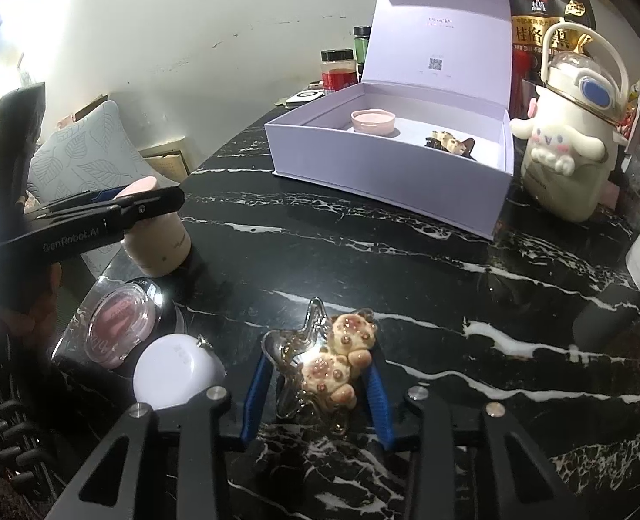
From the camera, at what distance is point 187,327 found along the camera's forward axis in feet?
0.529

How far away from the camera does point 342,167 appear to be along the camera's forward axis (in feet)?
0.725

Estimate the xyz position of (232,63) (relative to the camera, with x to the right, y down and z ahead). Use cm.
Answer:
(-23.0, -53.0, 54.6)

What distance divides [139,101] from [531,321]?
1152 millimetres

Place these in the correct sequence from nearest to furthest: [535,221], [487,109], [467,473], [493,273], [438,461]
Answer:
[438,461] < [467,473] < [493,273] < [535,221] < [487,109]

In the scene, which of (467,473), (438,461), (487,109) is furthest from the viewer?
(487,109)

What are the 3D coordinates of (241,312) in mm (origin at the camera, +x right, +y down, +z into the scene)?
(-50, 33, 165)

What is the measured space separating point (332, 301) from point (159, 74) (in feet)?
3.063

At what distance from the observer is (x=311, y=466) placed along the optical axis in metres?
0.099

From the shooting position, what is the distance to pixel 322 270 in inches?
7.09

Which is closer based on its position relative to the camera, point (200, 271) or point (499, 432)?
point (499, 432)

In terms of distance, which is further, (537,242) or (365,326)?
(537,242)

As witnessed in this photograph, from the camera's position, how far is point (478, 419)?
6.3 cm

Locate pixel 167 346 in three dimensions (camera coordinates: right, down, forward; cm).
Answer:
(-7.6, 4.3, 11.3)

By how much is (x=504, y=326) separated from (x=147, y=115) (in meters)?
1.116

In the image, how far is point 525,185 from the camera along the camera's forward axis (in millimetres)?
209

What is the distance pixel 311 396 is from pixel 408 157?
0.553ft

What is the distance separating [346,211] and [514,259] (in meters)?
0.142

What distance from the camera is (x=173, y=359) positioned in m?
0.108

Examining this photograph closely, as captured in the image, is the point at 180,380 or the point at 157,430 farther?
the point at 180,380

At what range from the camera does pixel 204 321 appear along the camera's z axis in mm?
163

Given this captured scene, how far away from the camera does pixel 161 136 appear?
0.792 metres

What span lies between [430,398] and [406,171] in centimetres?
16.4
